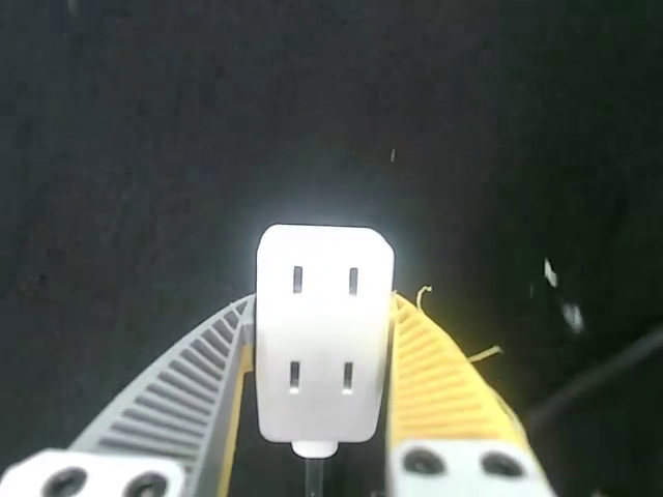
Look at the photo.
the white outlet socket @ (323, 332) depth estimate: 12 cm.
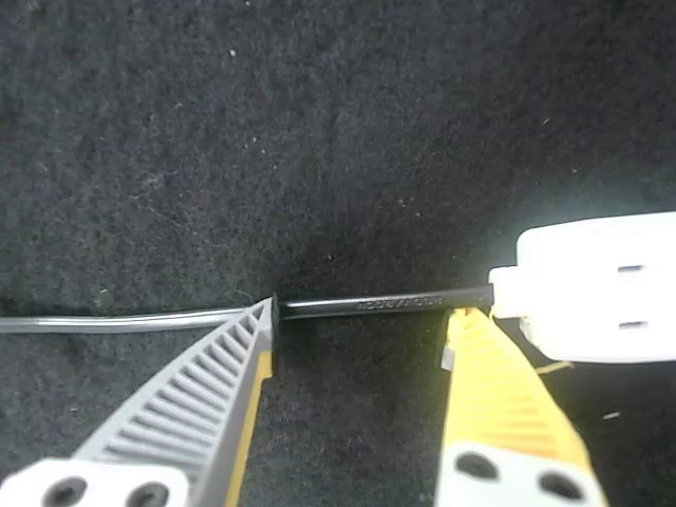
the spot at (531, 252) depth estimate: 11 cm.
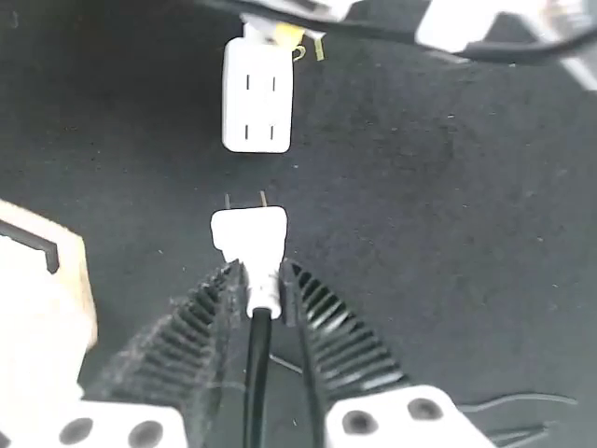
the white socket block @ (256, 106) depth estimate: 19 cm.
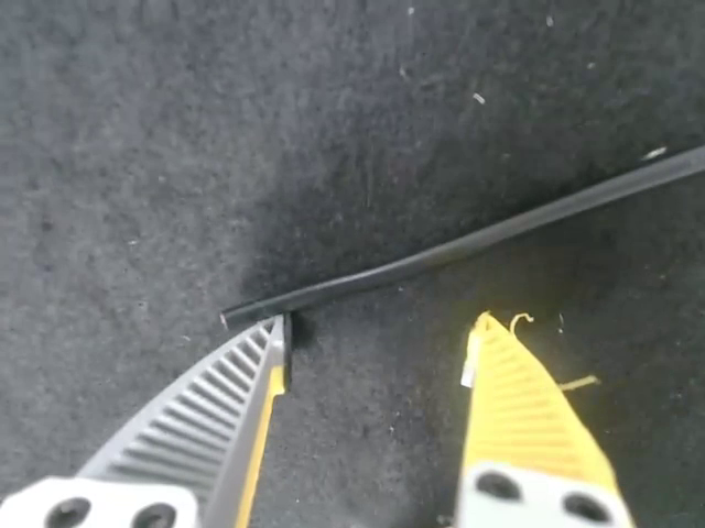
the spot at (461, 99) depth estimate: 12 cm.
